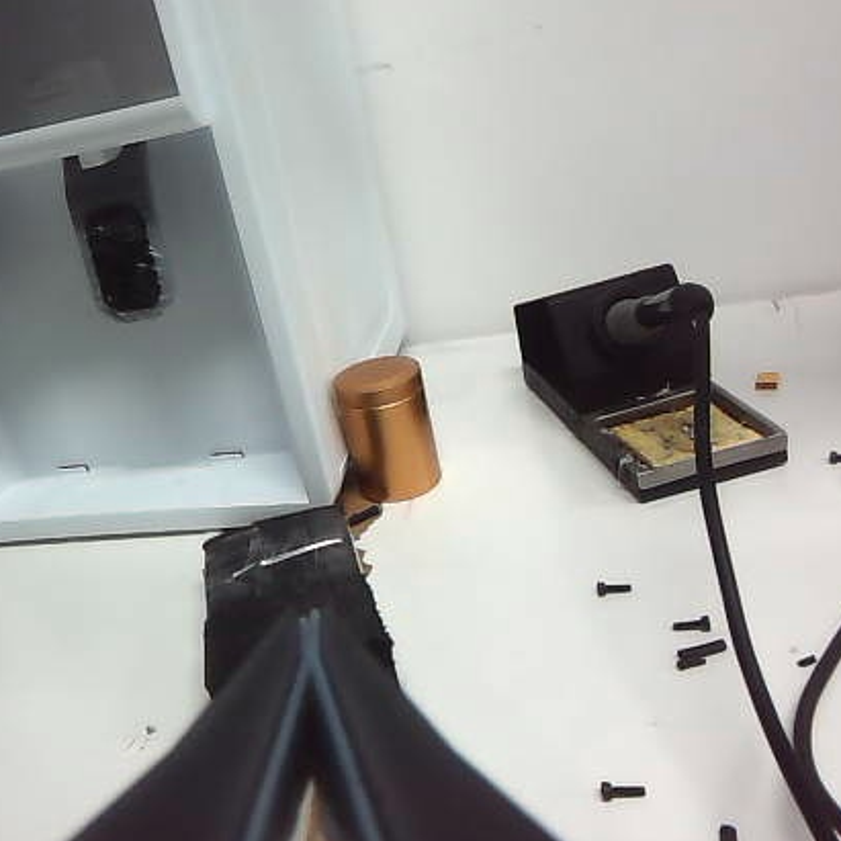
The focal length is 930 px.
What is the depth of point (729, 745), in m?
0.295
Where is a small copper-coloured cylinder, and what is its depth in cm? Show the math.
Location: (383, 410)
Edges: (372, 358), (400, 499)
Size in pixels = √((400 − 372)² + (499 − 358)²) = 144 px
Real size ≈ 7.4 cm
Depth = focal length × real size / size in pixels = 930 × 7.4 / 144 = 47.8 cm
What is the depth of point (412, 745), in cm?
7.2
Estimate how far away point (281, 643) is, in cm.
9.1
